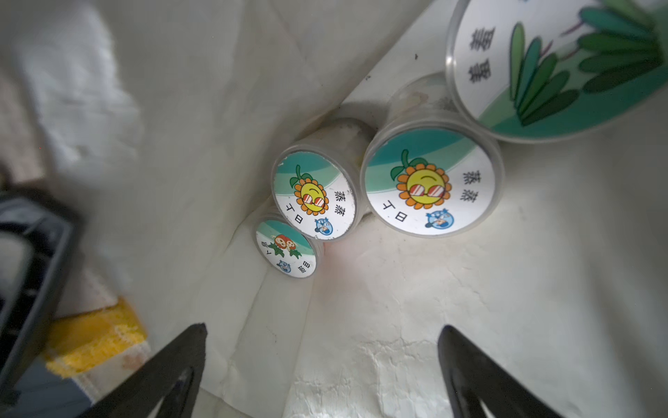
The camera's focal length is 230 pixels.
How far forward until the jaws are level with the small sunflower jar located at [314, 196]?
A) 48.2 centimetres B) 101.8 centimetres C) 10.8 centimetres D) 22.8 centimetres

C

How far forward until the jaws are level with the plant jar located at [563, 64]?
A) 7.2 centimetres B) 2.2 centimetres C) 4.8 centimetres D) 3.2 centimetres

C

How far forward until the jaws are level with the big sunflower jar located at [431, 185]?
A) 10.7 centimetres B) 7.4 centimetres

B

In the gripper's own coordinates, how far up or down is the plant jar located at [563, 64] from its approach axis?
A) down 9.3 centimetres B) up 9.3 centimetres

B

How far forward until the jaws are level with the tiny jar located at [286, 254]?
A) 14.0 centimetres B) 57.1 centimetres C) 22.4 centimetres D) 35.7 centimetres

A

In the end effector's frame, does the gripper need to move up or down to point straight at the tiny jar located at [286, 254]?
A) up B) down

B

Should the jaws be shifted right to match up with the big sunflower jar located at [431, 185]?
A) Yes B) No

A

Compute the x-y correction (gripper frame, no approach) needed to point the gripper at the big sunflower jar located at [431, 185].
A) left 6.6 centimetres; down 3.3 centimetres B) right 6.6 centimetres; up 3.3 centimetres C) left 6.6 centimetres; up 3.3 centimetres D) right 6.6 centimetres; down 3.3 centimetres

B

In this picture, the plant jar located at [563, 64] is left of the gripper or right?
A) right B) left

A

